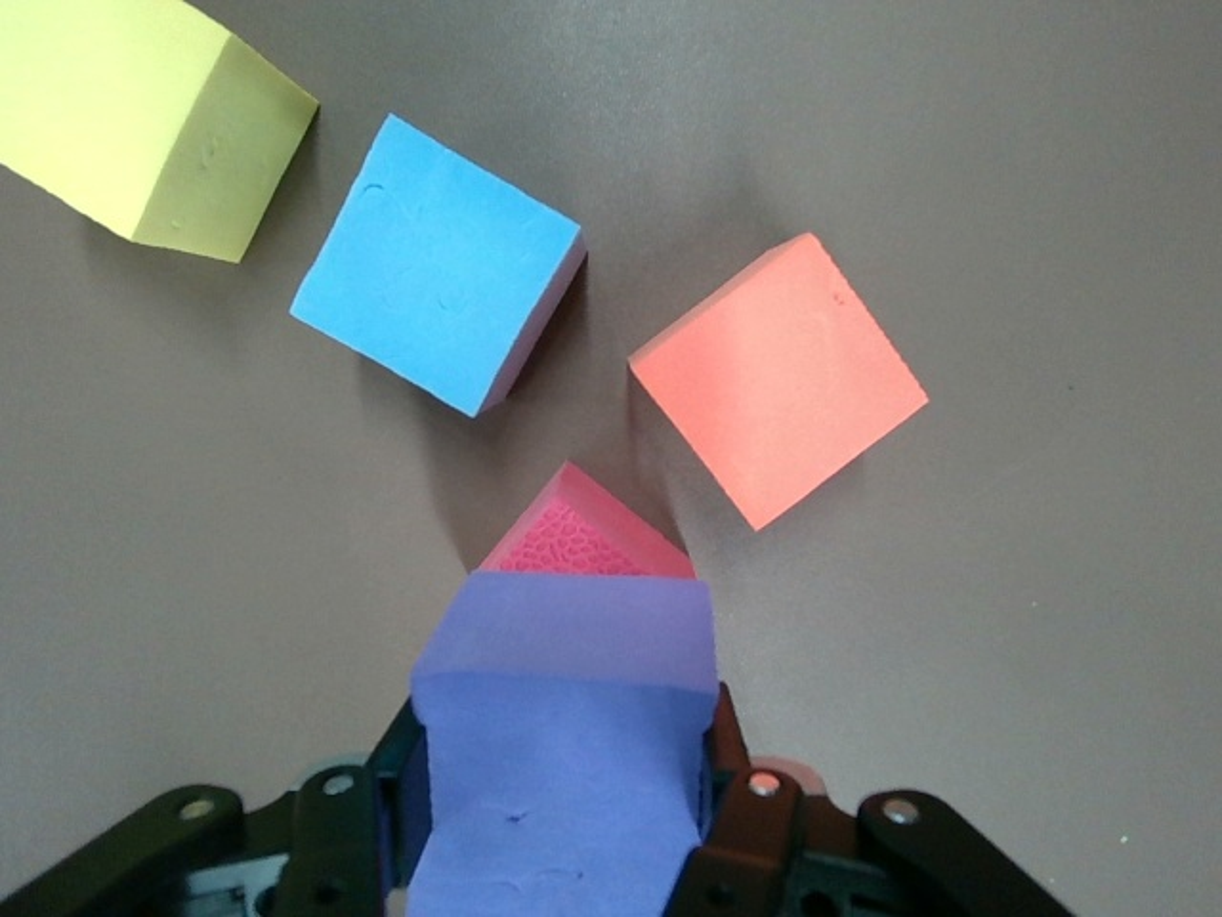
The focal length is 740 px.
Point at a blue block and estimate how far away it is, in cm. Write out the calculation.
Pixel: (443, 268)
Opposite edges: (385, 363), (492, 176)
Span in pixels = √((492 - 385)² + (363 - 176)²) = 215 px
Real span ≈ 5.9 cm
Depth = focal length · real span / span in pixels = 740 · 5.9 / 215 = 20.3 cm
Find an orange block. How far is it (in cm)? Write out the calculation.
Pixel: (778, 377)
Opposite edges: (691, 446), (867, 311)
Span in pixels = √((867 - 691)² + (446 - 311)²) = 222 px
Real span ≈ 6.1 cm
Depth = focal length · real span / span in pixels = 740 · 6.1 / 222 = 20.3 cm
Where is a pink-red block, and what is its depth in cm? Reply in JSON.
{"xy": [575, 530], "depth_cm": 21.3}
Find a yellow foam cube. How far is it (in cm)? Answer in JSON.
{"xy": [146, 115], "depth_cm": 19.4}
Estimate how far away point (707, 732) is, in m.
0.135
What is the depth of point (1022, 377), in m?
0.267
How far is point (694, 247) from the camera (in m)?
0.259
